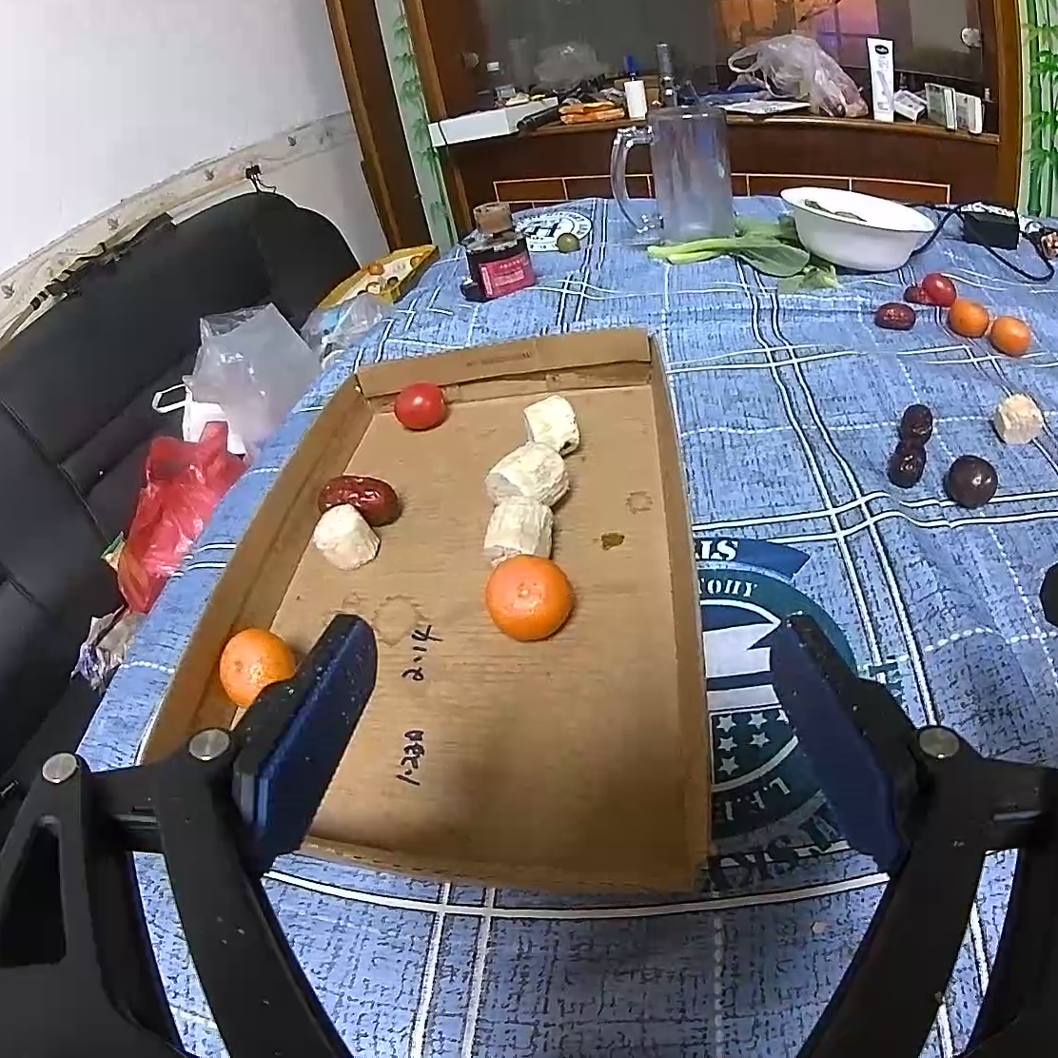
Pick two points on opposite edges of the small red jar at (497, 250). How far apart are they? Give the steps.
True span: about 5.6 cm
Endpoints: (466, 258), (525, 243)
Span in the image = sqrt((525 - 466)^2 + (258 - 243)^2) = 61 px
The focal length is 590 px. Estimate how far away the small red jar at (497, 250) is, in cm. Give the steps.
Distance from the camera = focal length * true span / span in the image = 590 * 5.6 / 61 = 54.2 cm
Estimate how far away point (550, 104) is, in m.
1.132
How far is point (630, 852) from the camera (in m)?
0.158
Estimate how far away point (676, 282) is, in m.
0.498
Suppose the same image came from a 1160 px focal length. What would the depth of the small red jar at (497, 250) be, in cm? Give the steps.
Distance from the camera = focal length * true span / span in the image = 1160 * 5.6 / 61 = 106.5 cm
